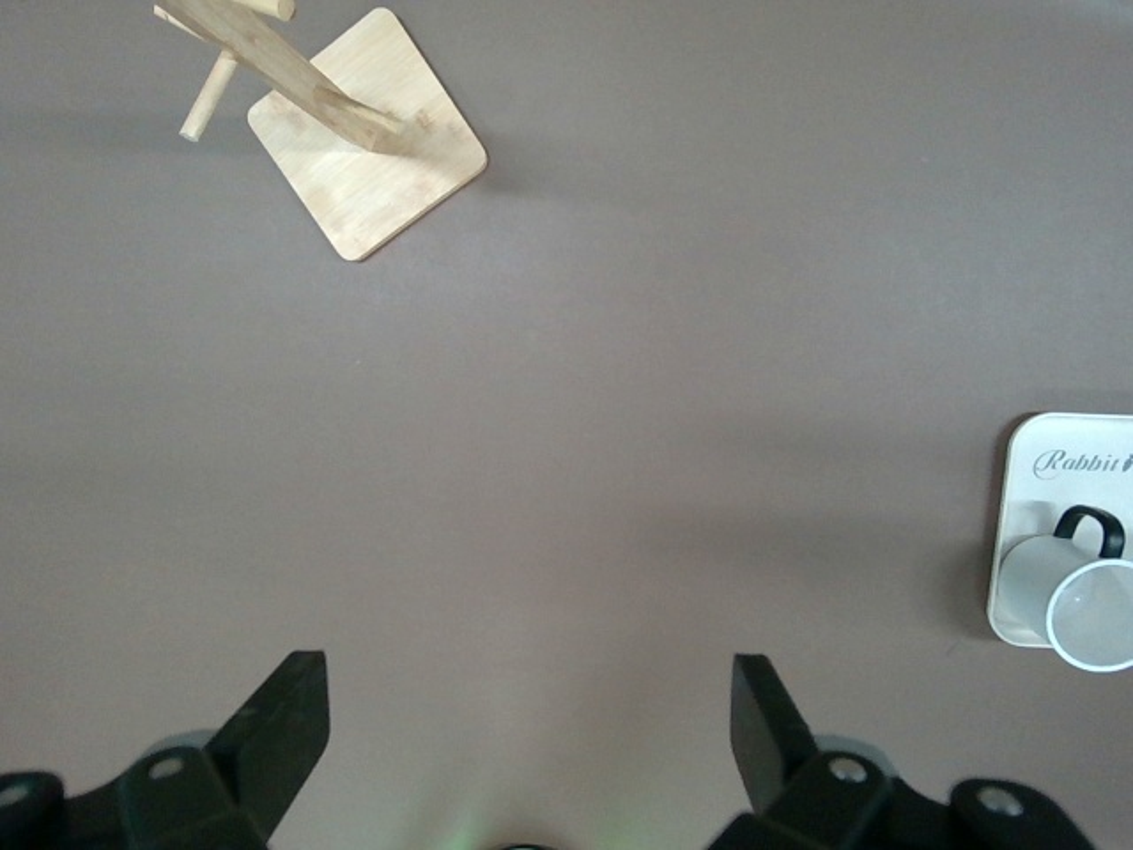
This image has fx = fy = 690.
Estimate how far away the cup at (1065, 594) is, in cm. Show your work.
Real size ≈ 12.9 cm
Edge pixels: (1065, 510), (1065, 659)
Size in pixels = 659 − 510 = 149 px
Depth = focal length × real size ÷ size in pixels = 690 × 12.9 ÷ 149 = 59.7 cm
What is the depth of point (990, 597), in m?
0.633
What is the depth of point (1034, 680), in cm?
65.3
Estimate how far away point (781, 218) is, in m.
0.602
